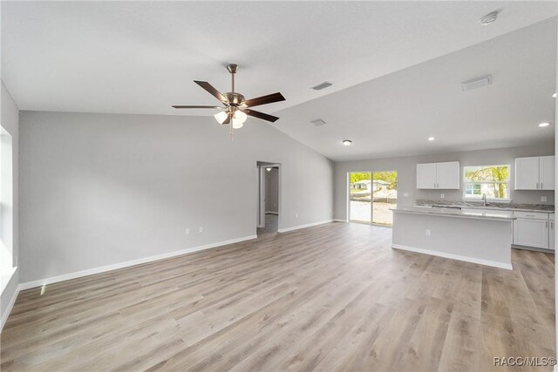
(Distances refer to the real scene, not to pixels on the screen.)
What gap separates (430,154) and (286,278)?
6090 mm

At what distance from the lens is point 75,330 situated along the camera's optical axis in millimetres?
2189

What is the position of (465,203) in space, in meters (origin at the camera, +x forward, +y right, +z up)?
(6.07, 5.07, -0.48)

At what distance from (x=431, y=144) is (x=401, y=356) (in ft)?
19.0

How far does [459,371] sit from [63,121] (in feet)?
17.7

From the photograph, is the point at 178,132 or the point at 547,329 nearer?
the point at 547,329

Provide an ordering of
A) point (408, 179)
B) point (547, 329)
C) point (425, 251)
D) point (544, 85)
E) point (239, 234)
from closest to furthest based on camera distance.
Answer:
point (547, 329) < point (544, 85) < point (425, 251) < point (239, 234) < point (408, 179)

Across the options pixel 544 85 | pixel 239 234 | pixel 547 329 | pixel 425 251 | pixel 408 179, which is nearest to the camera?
pixel 547 329

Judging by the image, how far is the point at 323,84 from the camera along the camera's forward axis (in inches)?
122

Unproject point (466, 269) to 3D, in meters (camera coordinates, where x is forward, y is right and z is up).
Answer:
(3.73, 3.15, -1.40)

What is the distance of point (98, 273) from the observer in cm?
357

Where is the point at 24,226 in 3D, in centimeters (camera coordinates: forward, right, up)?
(305, -349, -55)

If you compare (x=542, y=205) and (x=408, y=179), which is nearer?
(x=542, y=205)

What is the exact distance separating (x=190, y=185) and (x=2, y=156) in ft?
8.21

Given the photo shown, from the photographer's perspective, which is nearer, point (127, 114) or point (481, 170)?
point (127, 114)

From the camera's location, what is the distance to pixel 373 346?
6.39ft

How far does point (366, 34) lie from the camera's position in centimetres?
201

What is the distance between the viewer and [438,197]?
6.56 m

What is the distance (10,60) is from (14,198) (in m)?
1.79

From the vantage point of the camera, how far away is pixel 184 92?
10.2 ft

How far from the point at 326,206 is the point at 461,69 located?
597 cm

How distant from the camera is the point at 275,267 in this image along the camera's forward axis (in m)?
3.82

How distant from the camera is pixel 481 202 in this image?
19.2 feet
